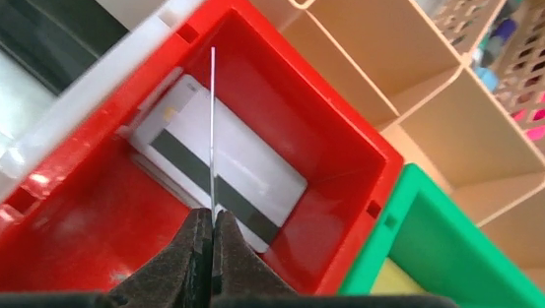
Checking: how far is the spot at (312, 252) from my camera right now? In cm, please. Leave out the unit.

19.9

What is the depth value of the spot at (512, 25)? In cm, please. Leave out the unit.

39.5

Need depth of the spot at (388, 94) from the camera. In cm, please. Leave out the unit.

27.3

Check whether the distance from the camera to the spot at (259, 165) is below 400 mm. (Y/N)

Y

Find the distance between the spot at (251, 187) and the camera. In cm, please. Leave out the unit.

24.0

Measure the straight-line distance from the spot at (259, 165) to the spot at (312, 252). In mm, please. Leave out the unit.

65

